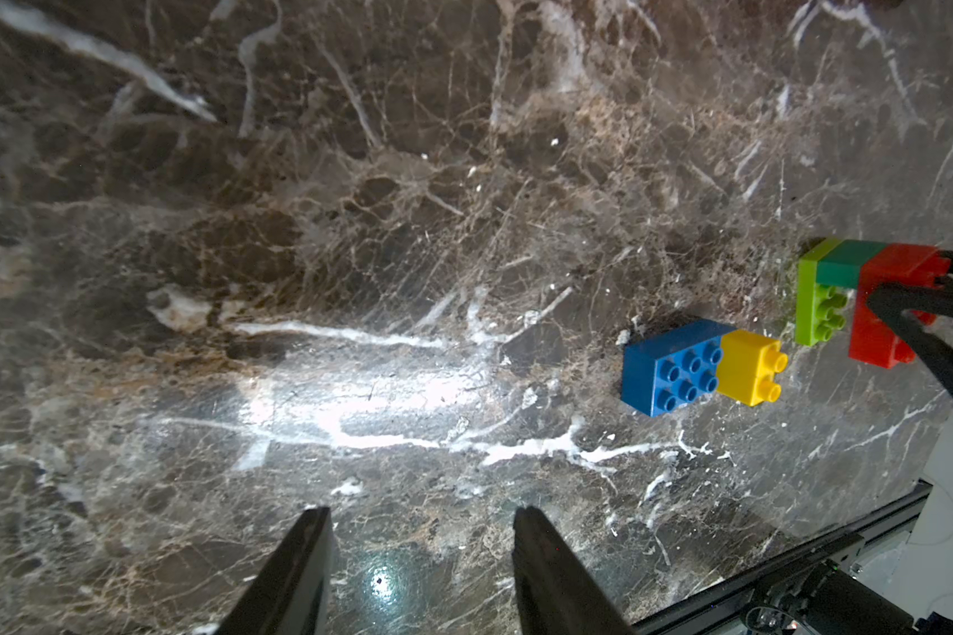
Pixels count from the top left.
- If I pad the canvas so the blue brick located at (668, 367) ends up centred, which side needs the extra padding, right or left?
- right
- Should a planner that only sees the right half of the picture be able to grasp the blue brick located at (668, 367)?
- yes
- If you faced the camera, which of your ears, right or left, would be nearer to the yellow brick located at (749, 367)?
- left
